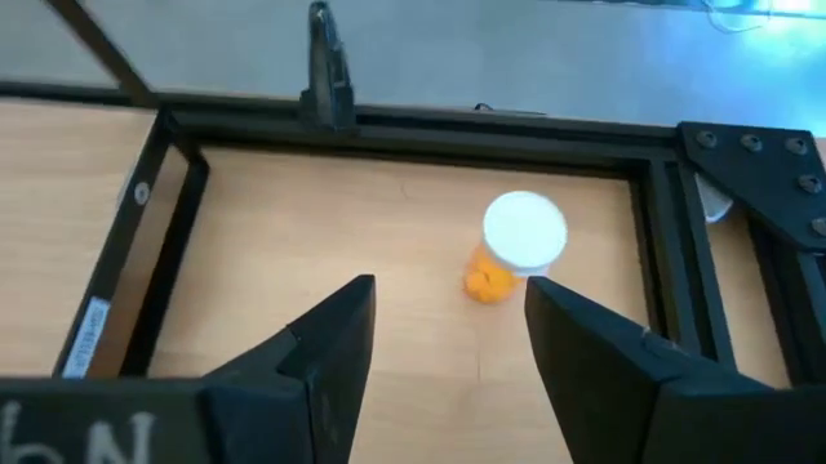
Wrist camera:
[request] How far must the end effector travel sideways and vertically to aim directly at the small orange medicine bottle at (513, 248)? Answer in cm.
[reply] 2.0 centimetres right / 0.6 centimetres up
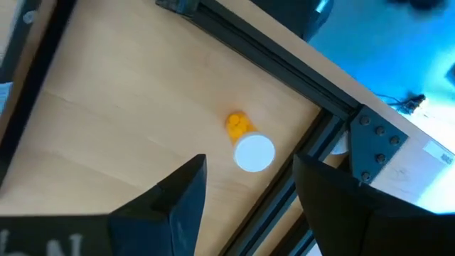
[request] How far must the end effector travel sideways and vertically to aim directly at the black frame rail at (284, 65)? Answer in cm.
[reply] 3.4 centimetres right / 3.8 centimetres up
